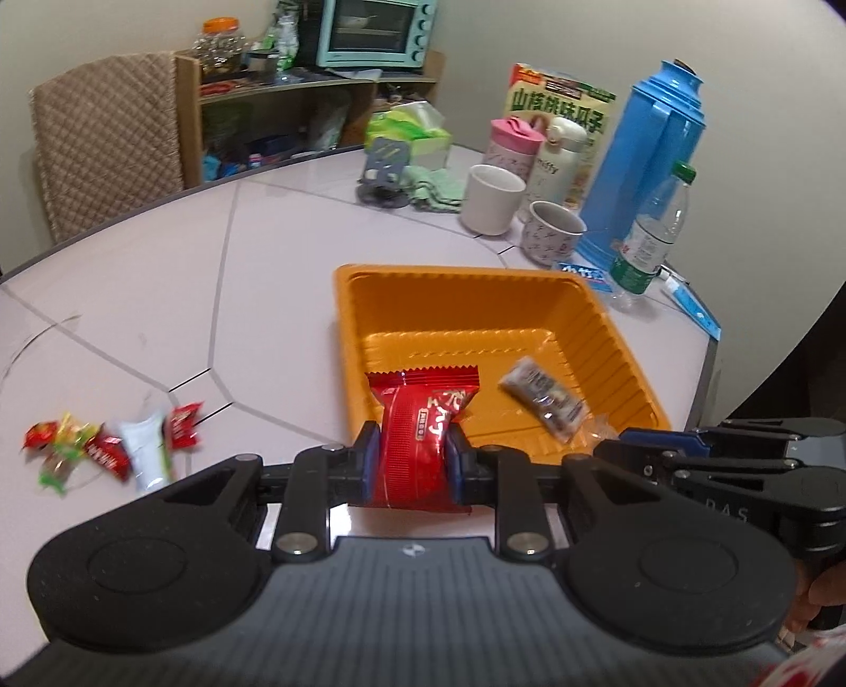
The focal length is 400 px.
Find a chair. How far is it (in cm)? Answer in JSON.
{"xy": [106, 138], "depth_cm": 72.1}
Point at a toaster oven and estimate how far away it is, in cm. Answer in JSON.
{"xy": [375, 31], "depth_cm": 105.2}
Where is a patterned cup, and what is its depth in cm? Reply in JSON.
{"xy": [553, 232], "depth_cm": 49.7}
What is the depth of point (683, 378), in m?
0.448
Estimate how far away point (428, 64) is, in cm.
124.3
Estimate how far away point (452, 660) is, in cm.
3.6
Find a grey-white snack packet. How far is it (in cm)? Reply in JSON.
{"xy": [544, 401], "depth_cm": 34.8}
